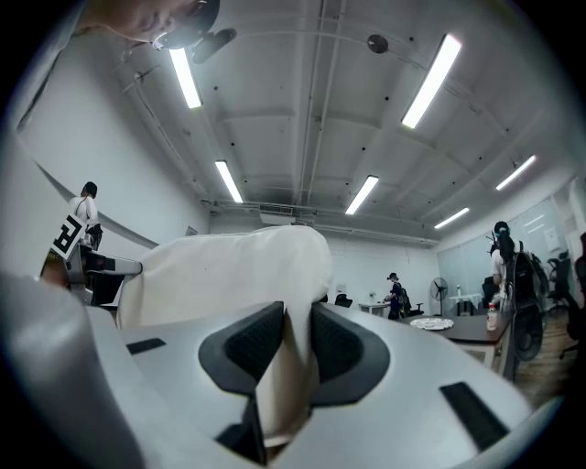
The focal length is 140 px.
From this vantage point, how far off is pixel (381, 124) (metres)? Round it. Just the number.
1.8
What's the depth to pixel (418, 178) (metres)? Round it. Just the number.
2.6
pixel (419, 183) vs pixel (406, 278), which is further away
pixel (406, 278)
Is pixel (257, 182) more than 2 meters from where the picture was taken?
yes
